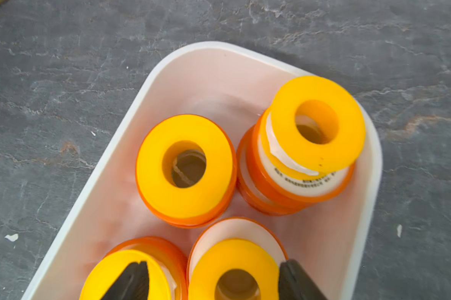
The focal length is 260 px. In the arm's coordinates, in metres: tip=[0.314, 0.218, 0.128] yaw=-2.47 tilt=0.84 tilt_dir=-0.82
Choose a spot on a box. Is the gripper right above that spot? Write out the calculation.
Box: at (99, 217)
Spot straight below the gripper: (223, 259)
Error right in the picture ≈ -0.087 m
Error up in the picture ≈ 0.023 m
Picture right, in the arm's axes = (cos(yaw), sin(yaw)) = (cos(-2.47), sin(-2.47)) = (-0.783, -0.622)
Picture up, in the arm's axes = (-sin(yaw), cos(yaw)) = (0.622, -0.783)
Move = error right × picture right + error up × picture up = -0.087 × (-0.783, -0.622) + 0.023 × (0.622, -0.783) = (0.082, 0.036) m
Target = tip + move = (0.314, 0.218) + (0.082, 0.036) = (0.396, 0.254) m
Distance to move = √(0.082² + 0.036²) = 0.090 m
Lined up (within 0.02 m)? 0.090 ≥ 0.02, so no
